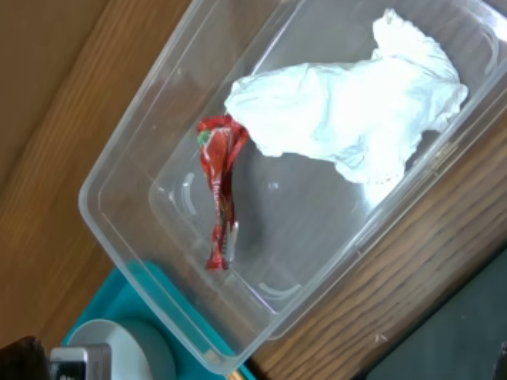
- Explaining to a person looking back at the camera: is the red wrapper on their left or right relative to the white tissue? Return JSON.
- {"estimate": "right"}
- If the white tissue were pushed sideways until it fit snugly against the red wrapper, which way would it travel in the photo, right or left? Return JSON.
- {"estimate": "left"}
